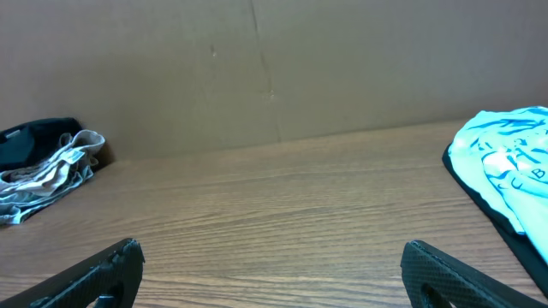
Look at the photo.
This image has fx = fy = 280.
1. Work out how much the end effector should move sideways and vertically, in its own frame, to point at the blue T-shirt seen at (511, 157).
32.6 cm to the right, then 9.1 cm down
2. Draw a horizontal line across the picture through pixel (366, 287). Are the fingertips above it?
yes
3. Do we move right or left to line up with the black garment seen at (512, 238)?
right
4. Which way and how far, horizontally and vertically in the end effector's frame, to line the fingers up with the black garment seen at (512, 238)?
24.7 cm to the right, then 12.7 cm down
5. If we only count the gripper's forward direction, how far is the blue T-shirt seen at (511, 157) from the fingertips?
27.0 cm
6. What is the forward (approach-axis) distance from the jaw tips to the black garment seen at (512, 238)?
15.1 cm
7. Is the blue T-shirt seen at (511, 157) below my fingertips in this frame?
no
